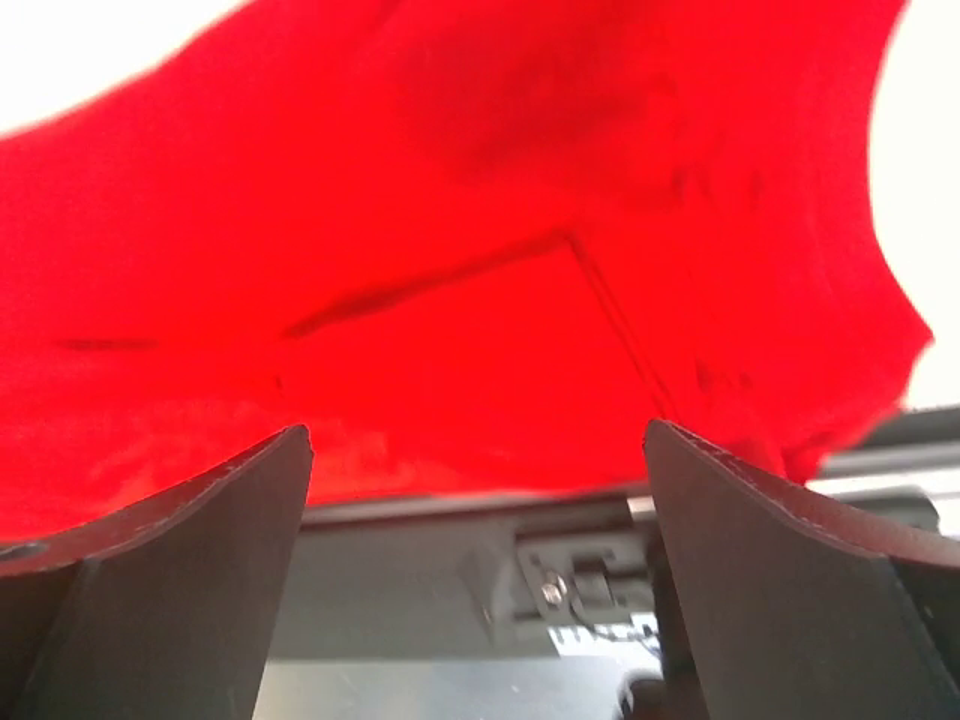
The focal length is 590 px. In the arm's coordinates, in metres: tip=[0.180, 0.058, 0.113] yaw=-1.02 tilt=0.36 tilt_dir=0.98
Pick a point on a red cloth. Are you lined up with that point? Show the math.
Red cloth: at (471, 239)
Where the gripper would land: (519, 271)
Error right in the image ≈ -0.019 m
Error up in the image ≈ 0.013 m
Image right, in the arm's axes = (cos(yaw), sin(yaw)) = (cos(-1.02), sin(-1.02)) = (0.523, -0.852)
Image up, in the arm's axes = (-sin(yaw), cos(yaw)) = (0.852, 0.523)
Move = error right × image right + error up × image up = -0.019 × (0.523, -0.852) + 0.013 × (0.852, 0.523) = (0.001, 0.023) m
Target = tip + move = (0.180, 0.058) + (0.001, 0.023) = (0.181, 0.081) m
Length of the move = √(0.001² + 0.023²) = 0.023 m
Lined up (within 0.02 m)? 0.023 ≥ 0.02, so no
